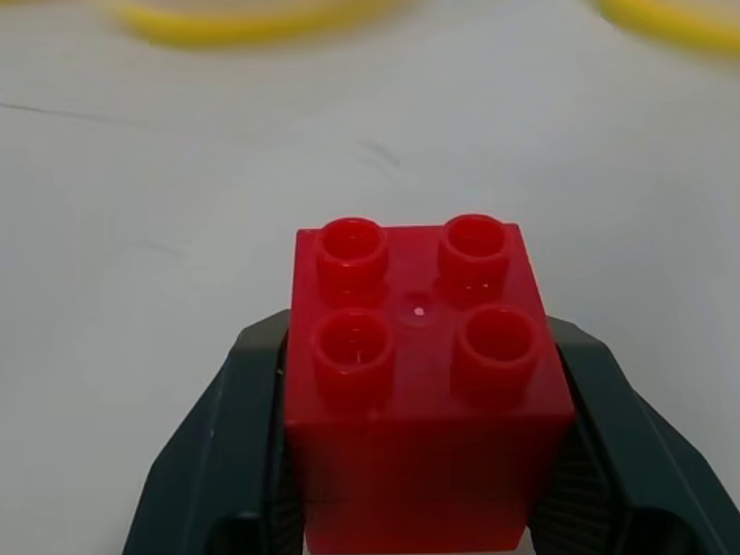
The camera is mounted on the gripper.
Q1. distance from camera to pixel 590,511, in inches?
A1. ~2.5 in

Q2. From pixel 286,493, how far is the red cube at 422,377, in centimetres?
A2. ~1.9 cm

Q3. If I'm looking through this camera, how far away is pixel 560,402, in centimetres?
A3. ~6.6 cm

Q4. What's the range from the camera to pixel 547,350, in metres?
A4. ~0.071 m

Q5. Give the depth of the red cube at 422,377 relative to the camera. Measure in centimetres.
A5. ~6.7 cm

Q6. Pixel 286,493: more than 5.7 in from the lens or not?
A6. no

